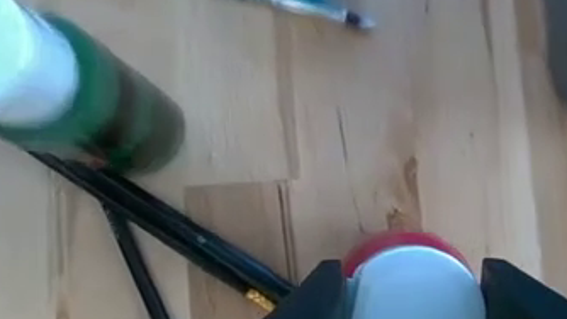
1. depth from camera for the surface at (148,294)
206 millimeters
2. depth from camera for the surface at (554,55)
202 millimeters
3. depth from camera for the surface at (562,126)
199 millimeters
4. depth from camera for the surface at (140,265)
209 millimeters
5. depth from camera for the surface at (60,106)
140 millimeters
6. depth from camera for the surface at (496,248)
197 millimeters
